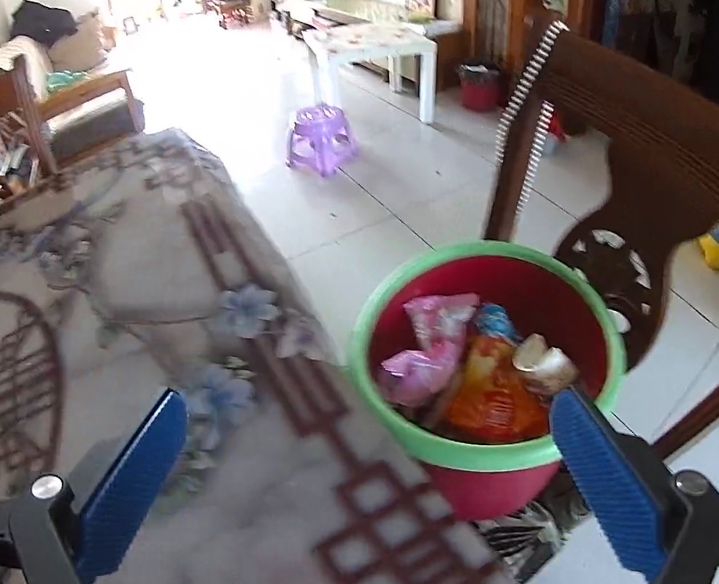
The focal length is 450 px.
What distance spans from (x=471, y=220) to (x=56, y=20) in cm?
318.1

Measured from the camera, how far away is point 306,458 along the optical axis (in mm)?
298

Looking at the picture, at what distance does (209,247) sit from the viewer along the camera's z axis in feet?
1.52

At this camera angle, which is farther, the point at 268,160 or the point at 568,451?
the point at 268,160

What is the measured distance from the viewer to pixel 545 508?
495 mm

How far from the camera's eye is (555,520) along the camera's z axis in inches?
19.02

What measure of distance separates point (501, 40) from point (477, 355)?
2281 mm

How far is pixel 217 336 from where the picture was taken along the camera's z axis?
38.0 centimetres

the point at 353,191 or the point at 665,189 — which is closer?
the point at 665,189

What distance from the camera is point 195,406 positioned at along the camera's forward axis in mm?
333

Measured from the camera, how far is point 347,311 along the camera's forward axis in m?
1.37

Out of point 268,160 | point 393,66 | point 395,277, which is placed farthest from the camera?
point 393,66

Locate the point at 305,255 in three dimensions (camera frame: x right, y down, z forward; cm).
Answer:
(-18.8, -12.5, 155.2)

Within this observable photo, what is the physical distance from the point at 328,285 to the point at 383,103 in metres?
1.45

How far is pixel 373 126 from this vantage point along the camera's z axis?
2.21 metres

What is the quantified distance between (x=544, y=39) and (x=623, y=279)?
26.6 cm

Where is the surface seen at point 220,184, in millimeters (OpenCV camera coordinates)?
(-184, -140, 560)

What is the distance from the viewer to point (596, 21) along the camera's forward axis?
1633 millimetres

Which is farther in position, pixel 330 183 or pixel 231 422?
pixel 330 183

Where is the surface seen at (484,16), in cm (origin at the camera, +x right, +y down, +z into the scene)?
(69.5, -152.8, 209.7)

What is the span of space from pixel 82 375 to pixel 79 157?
1924 mm

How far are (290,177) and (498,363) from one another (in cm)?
166.7

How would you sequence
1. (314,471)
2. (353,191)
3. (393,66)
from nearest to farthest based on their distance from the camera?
1. (314,471)
2. (353,191)
3. (393,66)
